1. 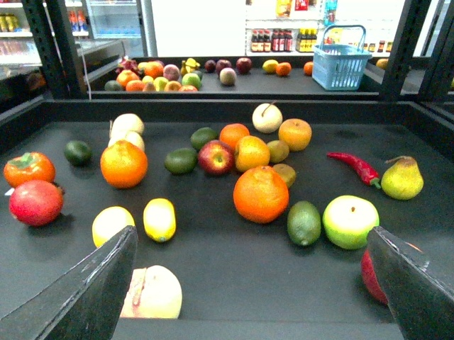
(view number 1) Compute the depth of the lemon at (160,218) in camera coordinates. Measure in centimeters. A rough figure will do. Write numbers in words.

forty-eight centimetres

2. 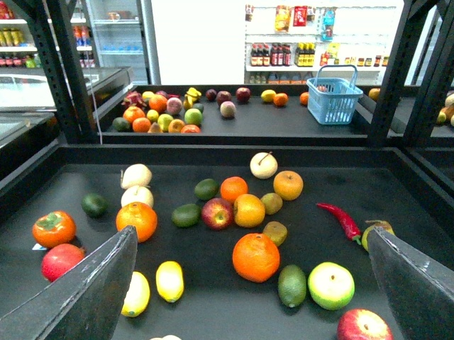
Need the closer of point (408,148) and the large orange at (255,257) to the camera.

the large orange at (255,257)

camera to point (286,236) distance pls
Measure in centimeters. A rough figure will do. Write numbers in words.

seventy-one centimetres

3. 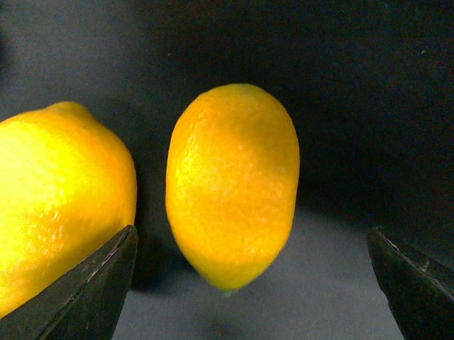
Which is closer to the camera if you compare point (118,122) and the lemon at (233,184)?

the lemon at (233,184)

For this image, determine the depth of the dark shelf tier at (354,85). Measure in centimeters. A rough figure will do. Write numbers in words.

fifteen centimetres

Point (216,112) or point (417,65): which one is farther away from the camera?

point (417,65)

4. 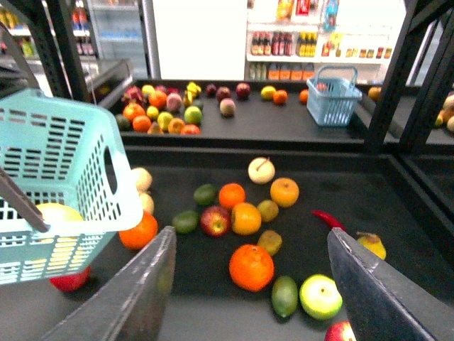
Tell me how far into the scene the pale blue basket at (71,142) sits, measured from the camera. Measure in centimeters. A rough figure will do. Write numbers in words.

fifty-five centimetres

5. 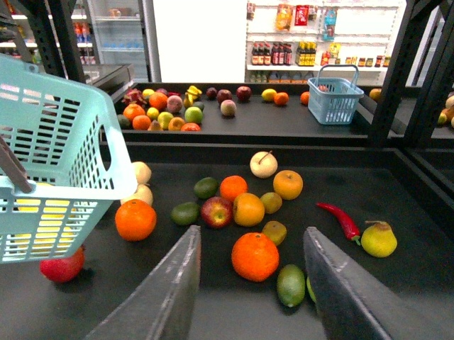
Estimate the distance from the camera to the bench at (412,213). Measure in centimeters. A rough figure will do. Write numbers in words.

seventy-eight centimetres

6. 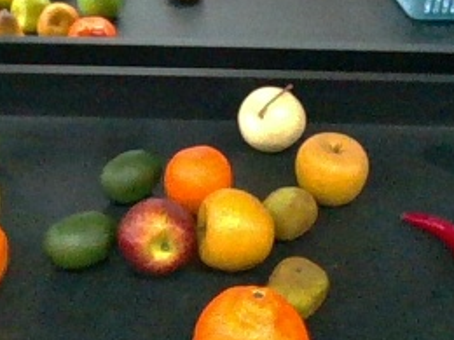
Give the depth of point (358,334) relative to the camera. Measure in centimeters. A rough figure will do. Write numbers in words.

sixty-eight centimetres

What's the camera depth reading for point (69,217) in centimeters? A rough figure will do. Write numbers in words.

seventy-three centimetres

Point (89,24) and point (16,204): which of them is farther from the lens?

point (89,24)

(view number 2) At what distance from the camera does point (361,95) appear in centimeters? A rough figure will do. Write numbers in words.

one hundred twenty-eight centimetres

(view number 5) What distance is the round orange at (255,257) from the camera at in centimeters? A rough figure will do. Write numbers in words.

fifty-six centimetres

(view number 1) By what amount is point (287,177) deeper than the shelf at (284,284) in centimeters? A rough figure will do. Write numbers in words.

nineteen centimetres

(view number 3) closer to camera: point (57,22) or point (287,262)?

point (287,262)

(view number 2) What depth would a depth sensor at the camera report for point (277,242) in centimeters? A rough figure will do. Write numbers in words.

sixty-five centimetres

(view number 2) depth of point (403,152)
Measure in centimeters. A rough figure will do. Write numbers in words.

one hundred centimetres

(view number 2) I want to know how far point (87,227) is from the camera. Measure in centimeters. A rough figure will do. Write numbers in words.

seventy-four centimetres

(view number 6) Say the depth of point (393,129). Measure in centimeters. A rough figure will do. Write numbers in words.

one hundred centimetres

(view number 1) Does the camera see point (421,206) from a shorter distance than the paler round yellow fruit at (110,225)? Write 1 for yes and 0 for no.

0

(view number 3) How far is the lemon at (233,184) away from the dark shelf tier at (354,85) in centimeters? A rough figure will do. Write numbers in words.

ten centimetres

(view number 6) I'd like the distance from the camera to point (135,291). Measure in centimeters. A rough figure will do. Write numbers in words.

seventy-one centimetres

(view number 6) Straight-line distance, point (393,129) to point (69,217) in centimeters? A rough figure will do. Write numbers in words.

forty-nine centimetres

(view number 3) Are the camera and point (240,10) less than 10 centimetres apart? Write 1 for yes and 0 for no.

0

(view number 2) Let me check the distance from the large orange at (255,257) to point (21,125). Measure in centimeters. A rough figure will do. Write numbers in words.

ninety-four centimetres

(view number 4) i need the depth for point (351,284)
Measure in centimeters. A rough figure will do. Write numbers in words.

eight centimetres

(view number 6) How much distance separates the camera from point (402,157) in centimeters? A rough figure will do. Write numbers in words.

ninety-four centimetres

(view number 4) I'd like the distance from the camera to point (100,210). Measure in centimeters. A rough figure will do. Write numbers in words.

forty-nine centimetres

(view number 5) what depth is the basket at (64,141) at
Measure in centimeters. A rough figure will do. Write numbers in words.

fifty-five centimetres

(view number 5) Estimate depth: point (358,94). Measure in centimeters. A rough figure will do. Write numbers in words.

one hundred twenty-eight centimetres

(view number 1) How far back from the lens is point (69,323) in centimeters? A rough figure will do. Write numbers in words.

six centimetres

